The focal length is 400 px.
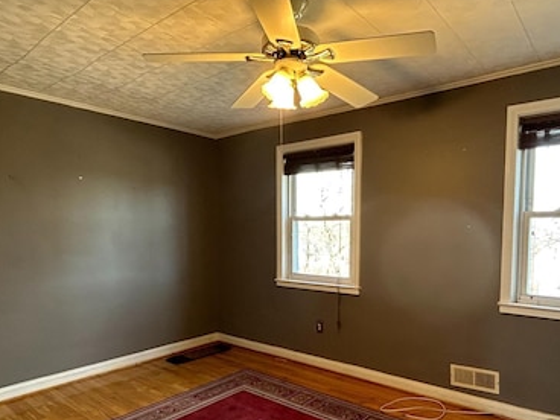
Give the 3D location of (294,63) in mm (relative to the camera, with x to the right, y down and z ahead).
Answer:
(76, -659, 1934)

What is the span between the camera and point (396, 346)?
3173 mm

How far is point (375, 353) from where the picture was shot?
3.30 m

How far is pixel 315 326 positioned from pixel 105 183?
7.84 ft

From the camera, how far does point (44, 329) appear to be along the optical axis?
3.39 metres

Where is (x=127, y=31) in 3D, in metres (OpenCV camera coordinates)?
(-0.83, -0.96, 2.41)

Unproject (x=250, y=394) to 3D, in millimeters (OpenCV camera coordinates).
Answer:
(-237, 1515, 3076)

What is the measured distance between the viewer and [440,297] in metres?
2.96

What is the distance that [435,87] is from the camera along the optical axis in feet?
10.1

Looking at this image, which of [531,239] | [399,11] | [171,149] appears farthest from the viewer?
[171,149]

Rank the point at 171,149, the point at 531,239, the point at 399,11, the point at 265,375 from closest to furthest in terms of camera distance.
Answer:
1. the point at 399,11
2. the point at 531,239
3. the point at 265,375
4. the point at 171,149

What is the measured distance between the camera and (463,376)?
9.13 ft

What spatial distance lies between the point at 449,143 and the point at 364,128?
77cm

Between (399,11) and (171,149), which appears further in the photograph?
(171,149)

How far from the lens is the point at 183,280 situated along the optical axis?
441 centimetres

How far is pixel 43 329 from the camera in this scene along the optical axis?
11.1 feet

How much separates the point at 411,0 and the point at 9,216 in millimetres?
3216

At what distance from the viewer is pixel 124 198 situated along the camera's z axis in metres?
3.97

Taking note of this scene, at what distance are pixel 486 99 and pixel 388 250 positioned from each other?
132 centimetres

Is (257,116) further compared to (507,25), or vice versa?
(257,116)

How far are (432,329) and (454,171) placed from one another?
124 centimetres

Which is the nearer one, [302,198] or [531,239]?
[531,239]

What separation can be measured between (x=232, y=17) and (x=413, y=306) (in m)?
2.39
